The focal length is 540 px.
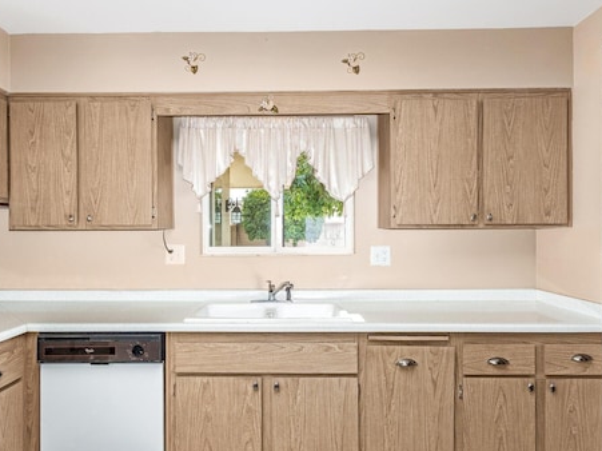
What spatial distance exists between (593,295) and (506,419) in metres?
0.72

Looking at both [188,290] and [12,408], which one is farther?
[188,290]

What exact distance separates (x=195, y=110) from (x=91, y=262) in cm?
107

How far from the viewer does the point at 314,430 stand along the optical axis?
8.02ft

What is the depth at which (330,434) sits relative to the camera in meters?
2.44

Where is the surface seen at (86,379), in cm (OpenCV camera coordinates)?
(-99, 71, 241)

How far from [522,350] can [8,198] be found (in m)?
2.64

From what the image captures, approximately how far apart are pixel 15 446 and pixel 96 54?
6.47ft

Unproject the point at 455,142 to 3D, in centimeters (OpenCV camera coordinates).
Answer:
(79, -43, 279)

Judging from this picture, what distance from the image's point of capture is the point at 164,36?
2843 millimetres

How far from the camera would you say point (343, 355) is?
8.05ft

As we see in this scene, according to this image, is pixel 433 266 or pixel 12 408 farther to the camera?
pixel 433 266

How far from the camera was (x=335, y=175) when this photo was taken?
9.98 feet

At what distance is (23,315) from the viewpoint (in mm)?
2590

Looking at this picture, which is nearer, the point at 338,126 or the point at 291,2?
the point at 291,2

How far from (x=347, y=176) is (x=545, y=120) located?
1050 millimetres

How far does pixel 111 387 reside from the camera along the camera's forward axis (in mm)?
2401

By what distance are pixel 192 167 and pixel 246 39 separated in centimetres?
75

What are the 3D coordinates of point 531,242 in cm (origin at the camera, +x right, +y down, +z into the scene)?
(132, 10, 312)

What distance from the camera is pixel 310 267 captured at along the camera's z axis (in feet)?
10.1

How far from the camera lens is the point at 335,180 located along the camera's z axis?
304cm
